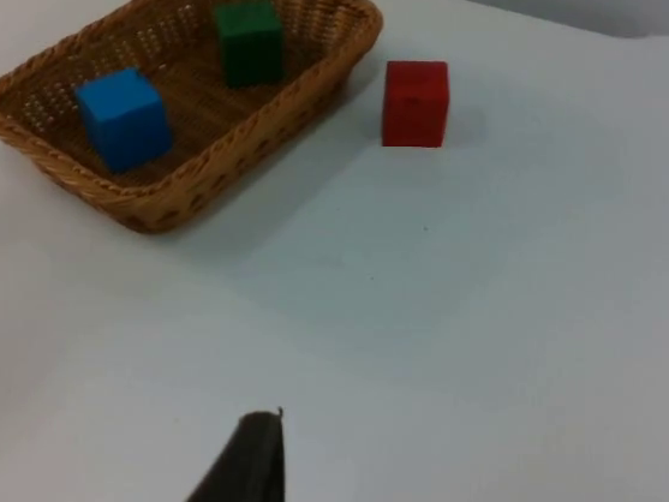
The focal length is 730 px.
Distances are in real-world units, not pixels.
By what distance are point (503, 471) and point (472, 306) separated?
0.12m

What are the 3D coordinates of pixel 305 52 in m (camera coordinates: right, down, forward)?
(-0.026, -0.180, 0.665)

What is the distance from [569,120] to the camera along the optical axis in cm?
62.3

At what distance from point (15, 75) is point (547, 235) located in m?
0.42

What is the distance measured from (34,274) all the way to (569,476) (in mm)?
371

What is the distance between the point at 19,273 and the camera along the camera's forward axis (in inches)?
20.10

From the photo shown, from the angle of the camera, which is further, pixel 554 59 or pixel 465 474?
pixel 554 59

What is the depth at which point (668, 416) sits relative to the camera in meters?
0.44

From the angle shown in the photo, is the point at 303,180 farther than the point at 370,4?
No

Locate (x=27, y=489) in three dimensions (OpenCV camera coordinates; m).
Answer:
(-0.172, 0.134, 0.407)

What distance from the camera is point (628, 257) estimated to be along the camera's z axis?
1.713ft

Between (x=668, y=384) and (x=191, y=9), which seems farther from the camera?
(x=191, y=9)

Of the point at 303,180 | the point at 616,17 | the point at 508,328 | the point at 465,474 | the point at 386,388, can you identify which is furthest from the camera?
the point at 616,17

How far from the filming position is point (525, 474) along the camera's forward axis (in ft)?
1.36

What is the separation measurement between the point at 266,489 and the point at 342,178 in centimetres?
49.2

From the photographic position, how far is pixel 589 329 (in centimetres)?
48.0

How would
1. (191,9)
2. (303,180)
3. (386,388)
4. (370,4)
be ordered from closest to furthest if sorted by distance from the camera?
(386,388) → (303,180) → (370,4) → (191,9)

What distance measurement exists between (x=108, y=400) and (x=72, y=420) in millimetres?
23

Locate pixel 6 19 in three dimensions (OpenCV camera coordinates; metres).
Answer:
(-0.325, -0.229, 0.728)

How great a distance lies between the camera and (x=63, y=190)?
567 mm

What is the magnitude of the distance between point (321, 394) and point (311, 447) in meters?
0.04

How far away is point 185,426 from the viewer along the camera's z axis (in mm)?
432

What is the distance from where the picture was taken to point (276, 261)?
51.8 cm
